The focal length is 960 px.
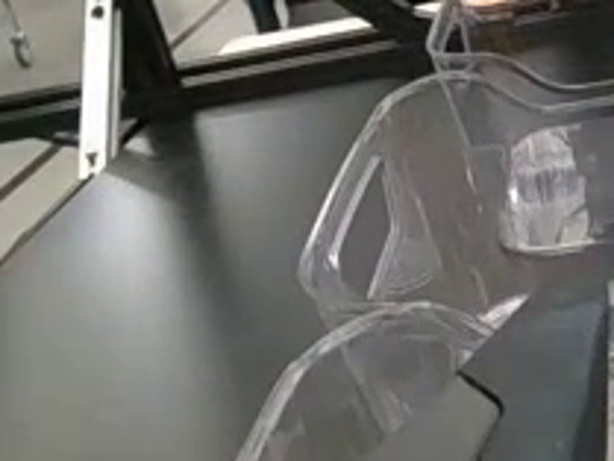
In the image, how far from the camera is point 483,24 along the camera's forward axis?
75.2 cm

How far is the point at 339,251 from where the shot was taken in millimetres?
302

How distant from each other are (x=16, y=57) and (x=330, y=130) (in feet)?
12.449

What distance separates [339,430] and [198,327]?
257 mm

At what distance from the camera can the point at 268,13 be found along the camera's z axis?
2909 mm

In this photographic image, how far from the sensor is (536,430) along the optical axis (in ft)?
0.215

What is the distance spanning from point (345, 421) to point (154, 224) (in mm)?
393

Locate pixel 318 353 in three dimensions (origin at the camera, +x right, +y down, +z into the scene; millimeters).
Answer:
(4, 29, 235)

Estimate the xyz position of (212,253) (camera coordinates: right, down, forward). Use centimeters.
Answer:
(-4.7, 1.2, 55.7)

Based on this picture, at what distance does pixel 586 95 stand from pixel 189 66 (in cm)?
37.6

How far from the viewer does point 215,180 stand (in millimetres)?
654

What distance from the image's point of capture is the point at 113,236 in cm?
61.6

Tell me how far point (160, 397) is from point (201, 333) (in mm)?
48

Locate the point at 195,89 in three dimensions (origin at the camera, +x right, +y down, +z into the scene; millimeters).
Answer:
(-85, -114, 803)

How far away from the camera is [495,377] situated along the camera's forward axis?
0.244 ft

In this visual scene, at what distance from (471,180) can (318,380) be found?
0.224m

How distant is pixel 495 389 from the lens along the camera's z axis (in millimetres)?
72

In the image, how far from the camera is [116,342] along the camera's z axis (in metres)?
0.502
